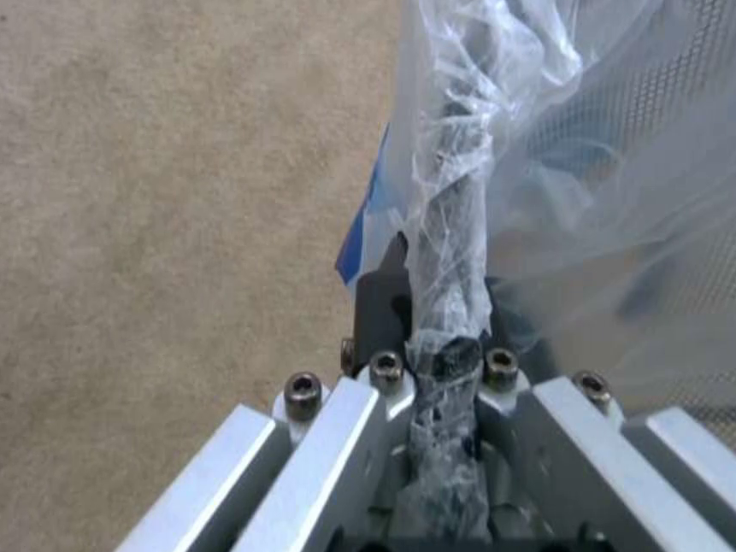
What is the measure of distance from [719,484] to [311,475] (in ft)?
0.227

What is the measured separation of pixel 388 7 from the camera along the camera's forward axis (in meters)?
0.674

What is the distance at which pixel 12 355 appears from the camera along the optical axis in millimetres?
374

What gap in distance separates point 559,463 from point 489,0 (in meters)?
0.088

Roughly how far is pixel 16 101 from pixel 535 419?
1.854ft

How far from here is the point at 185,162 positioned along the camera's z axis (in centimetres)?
48.1

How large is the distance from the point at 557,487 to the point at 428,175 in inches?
2.48

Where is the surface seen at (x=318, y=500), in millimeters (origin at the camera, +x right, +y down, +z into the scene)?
(-8, 28, 69)

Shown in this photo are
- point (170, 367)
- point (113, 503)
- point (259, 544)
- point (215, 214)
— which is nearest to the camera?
point (259, 544)

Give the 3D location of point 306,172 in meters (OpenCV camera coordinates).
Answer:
(-0.078, -0.100, 0.530)

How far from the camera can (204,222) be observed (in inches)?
18.39

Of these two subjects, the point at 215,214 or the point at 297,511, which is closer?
the point at 297,511

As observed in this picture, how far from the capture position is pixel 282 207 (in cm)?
50.4

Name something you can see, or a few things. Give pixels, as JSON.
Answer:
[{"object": "bin", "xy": [651, 173]}]

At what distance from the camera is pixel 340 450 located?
78 millimetres

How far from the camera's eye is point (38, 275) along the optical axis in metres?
0.399

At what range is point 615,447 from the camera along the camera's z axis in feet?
0.241

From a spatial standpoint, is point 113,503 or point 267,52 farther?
point 267,52
